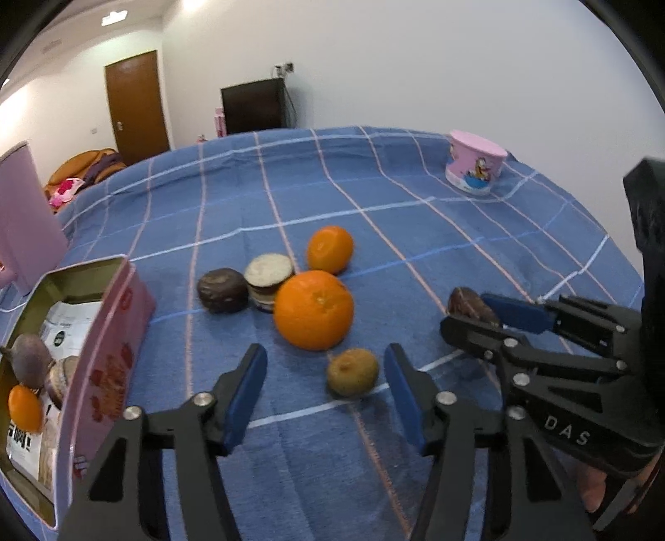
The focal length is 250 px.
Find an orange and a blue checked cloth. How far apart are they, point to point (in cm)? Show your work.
Orange: at (312, 314), depth ~ 13.0 cm
Blue checked cloth: at (322, 468), depth ~ 9.9 cm
Offset in the image plane ~ 7.3 cm
Depth offset = 13.0 - 9.9 = 3.1 cm
Straight-line distance = sqrt(offset in the image plane**2 + depth offset**2) = sqrt(7.3**2 + 3.1**2) = 7.9 cm
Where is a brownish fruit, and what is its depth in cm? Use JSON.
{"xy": [352, 373], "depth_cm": 11.9}
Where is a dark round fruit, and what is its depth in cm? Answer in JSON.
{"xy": [222, 288], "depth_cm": 15.7}
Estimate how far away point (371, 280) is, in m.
0.192
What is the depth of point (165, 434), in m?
0.057
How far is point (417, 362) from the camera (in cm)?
14.2
